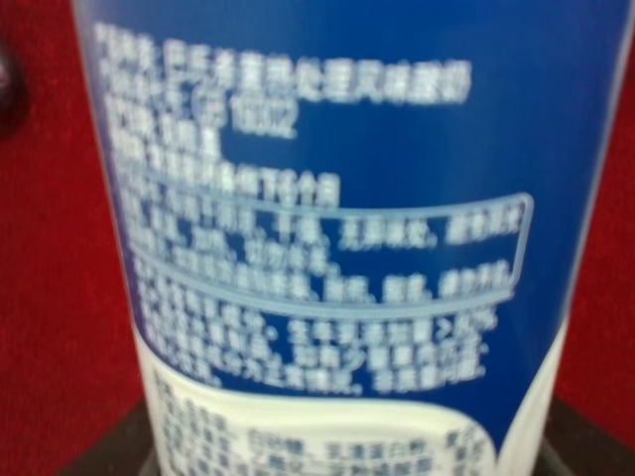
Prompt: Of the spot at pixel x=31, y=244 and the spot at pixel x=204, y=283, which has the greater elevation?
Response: The spot at pixel x=204, y=283

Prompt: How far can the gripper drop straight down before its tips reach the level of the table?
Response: 0.214 m

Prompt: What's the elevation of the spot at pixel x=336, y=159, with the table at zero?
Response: 0.285 m

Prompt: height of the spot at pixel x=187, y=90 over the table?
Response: 0.287 m

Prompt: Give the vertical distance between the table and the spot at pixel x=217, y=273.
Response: 0.280 m

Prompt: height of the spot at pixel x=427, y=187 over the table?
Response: 0.282 m

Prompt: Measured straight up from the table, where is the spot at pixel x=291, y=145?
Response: 0.286 m

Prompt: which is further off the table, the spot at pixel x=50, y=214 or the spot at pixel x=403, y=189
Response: The spot at pixel x=403, y=189

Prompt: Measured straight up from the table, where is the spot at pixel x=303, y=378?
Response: 0.276 m

